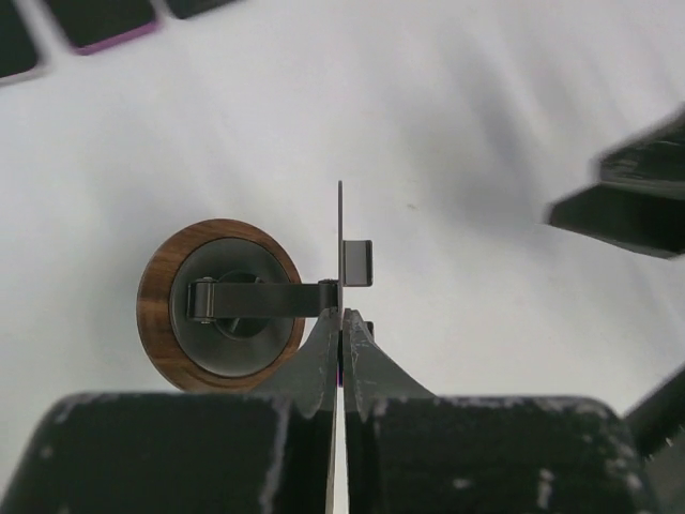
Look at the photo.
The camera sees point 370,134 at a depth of 34.6 centimetres.
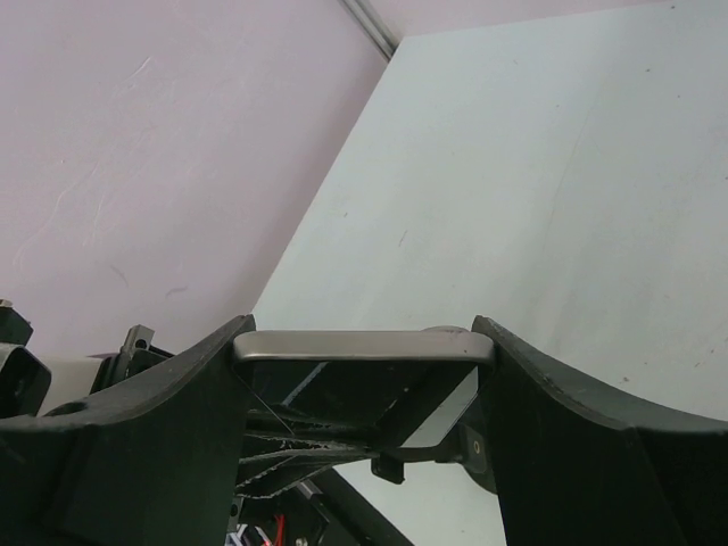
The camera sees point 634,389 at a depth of 40.0 centimetres.
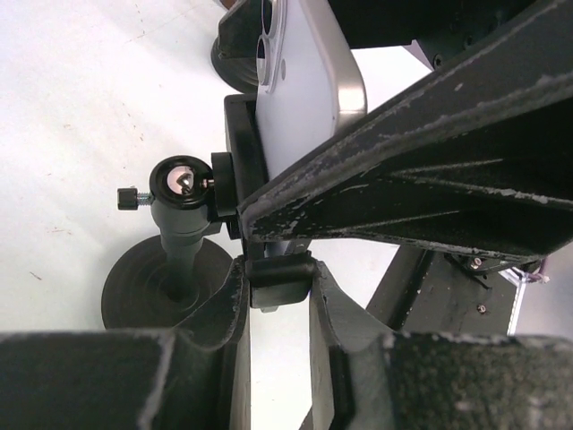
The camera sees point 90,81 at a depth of 35.7 centimetres.
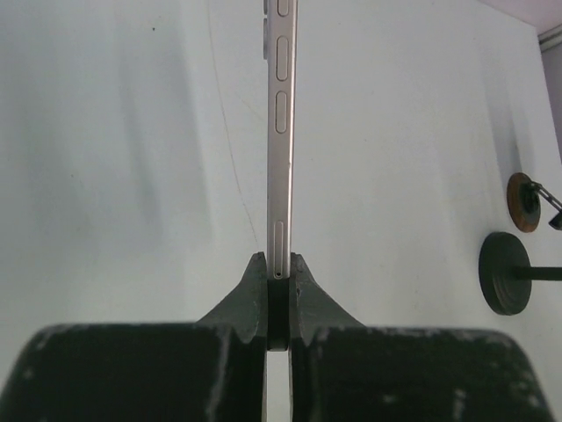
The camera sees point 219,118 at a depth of 27.5 centimetres.
